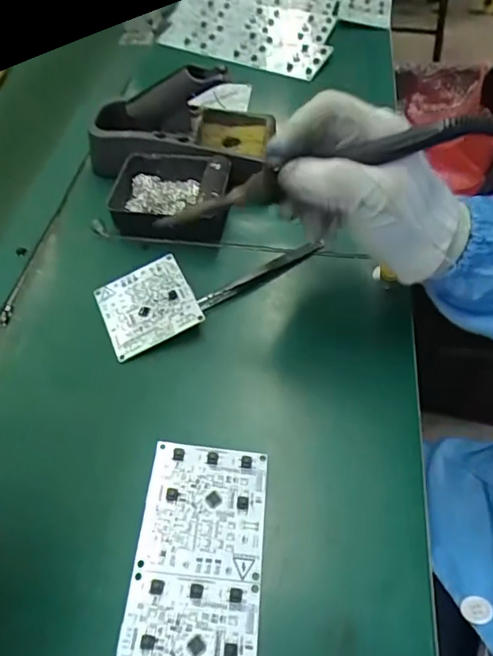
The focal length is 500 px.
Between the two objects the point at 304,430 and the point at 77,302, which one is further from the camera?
the point at 304,430

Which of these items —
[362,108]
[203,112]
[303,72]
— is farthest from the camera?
[303,72]

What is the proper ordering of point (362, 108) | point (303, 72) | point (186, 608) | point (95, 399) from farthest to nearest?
1. point (303, 72)
2. point (95, 399)
3. point (362, 108)
4. point (186, 608)

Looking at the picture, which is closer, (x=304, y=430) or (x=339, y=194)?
(x=339, y=194)

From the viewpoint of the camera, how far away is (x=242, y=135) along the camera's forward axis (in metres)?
0.478

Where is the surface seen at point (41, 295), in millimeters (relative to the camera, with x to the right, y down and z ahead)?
(-158, -25, 382)

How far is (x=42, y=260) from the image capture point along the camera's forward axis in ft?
1.332

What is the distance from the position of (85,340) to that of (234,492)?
158 mm

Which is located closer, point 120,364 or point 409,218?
point 409,218

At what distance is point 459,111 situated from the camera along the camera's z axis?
0.952 metres

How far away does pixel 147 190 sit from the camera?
0.436 meters

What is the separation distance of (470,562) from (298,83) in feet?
1.696

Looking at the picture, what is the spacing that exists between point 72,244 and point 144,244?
60mm

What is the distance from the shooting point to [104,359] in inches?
13.73

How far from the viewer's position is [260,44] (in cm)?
62.3

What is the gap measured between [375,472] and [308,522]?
0.079 meters

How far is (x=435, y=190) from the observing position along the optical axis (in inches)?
11.35

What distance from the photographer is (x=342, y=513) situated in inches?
18.30

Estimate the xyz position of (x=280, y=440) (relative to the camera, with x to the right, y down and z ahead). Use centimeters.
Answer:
(3.1, 10.3, 45.4)

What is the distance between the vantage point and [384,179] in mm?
270

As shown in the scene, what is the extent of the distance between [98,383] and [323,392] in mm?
193

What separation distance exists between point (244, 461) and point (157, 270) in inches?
6.50

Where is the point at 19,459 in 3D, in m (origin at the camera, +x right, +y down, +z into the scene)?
(-0.147, 0.085, 0.320)
